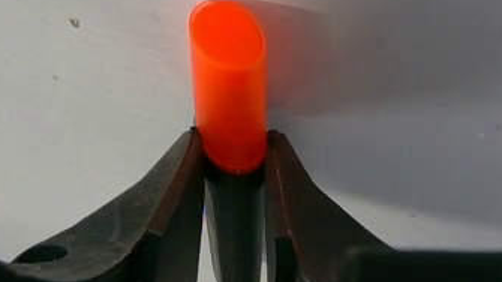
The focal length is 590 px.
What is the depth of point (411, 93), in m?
0.14
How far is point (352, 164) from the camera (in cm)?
16.2
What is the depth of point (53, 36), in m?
0.15
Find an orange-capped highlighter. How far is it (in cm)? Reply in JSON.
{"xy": [230, 57], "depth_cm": 12.7}
